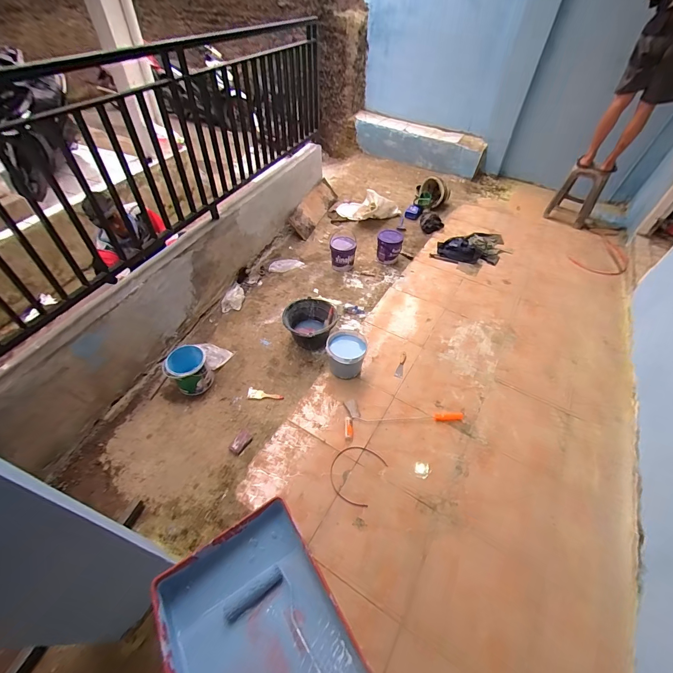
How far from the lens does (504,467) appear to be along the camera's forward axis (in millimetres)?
1499

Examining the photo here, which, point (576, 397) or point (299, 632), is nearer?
point (299, 632)

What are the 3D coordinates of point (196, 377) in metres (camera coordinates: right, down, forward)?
(-0.709, 0.206, 1.686)

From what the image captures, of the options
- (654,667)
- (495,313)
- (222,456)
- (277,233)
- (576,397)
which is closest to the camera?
(654,667)

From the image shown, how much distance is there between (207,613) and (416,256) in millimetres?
2476

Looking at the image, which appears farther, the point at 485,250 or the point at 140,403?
the point at 485,250

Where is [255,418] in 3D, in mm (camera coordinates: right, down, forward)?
(-406, 409, 1657)

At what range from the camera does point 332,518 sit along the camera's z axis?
1.359 metres

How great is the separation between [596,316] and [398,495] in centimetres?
182.1

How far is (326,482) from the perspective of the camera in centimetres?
145.7

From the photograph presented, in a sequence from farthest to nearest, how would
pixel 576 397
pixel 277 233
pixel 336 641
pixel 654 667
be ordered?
pixel 277 233 → pixel 576 397 → pixel 654 667 → pixel 336 641

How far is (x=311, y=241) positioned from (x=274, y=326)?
3.125 ft

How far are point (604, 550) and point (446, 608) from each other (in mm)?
668

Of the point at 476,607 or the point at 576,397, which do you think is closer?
the point at 476,607

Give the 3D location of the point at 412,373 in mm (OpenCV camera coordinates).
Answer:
(423, 204, 1847)

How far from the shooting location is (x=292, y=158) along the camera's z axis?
2.525m

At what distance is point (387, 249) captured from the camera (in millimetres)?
2374

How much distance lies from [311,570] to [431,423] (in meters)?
1.108

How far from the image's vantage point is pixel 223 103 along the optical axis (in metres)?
1.734

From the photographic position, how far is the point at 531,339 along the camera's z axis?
80.28 inches

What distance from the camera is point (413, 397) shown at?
1736mm

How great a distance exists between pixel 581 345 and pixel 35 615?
2698 millimetres

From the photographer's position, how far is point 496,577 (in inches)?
49.19
